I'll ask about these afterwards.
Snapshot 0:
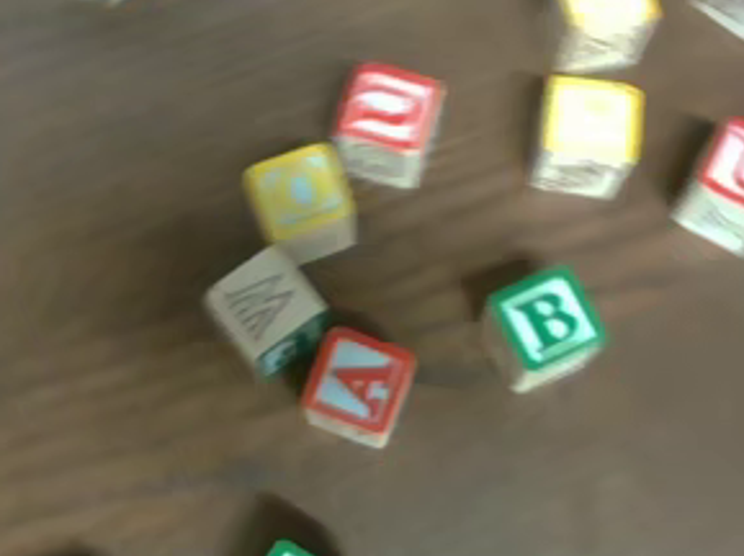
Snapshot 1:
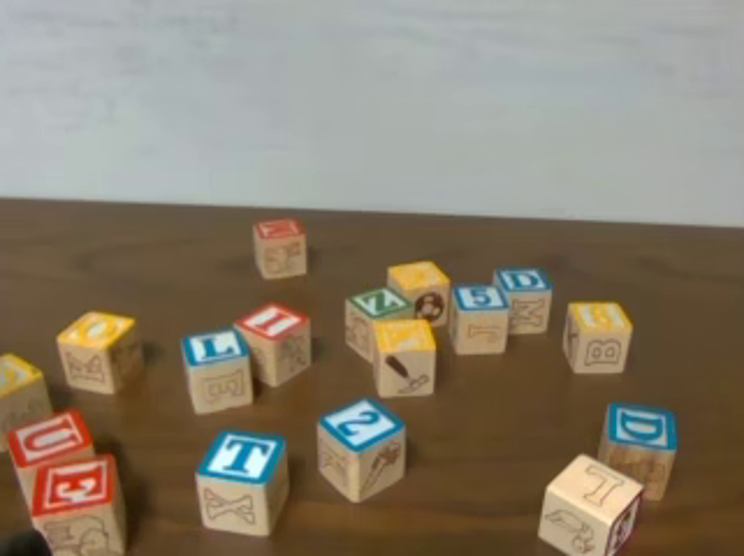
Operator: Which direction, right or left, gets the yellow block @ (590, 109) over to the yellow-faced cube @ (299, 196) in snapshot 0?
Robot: left
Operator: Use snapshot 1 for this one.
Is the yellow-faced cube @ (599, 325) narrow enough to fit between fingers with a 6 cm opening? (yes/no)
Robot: Yes
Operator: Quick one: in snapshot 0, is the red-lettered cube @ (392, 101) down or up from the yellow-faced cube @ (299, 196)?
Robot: up
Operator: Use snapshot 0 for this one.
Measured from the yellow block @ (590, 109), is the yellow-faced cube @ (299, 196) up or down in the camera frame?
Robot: down
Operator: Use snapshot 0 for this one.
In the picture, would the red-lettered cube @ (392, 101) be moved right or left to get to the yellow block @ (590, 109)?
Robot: right
